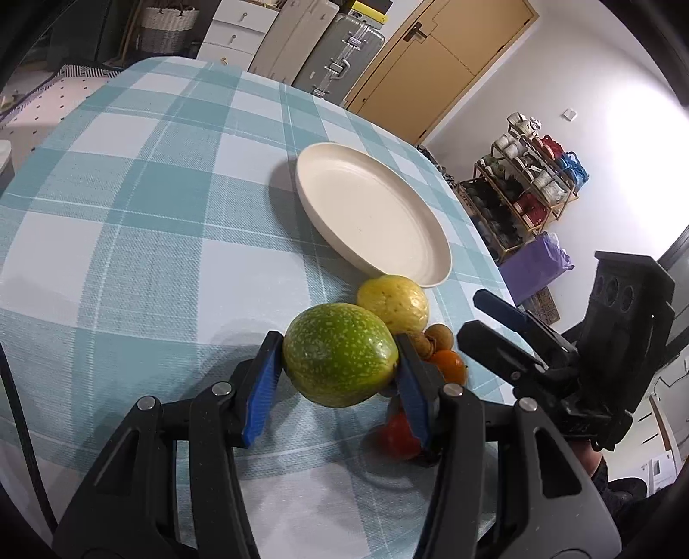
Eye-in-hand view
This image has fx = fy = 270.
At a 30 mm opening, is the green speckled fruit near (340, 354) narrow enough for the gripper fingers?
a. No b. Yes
a
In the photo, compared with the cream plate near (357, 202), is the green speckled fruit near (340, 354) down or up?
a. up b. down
b
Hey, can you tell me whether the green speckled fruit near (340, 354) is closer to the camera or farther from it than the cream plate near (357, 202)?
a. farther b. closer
b
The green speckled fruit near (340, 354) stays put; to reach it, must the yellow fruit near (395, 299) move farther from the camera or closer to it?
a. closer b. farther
a
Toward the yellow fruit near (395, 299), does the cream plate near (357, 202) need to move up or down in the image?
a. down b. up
a
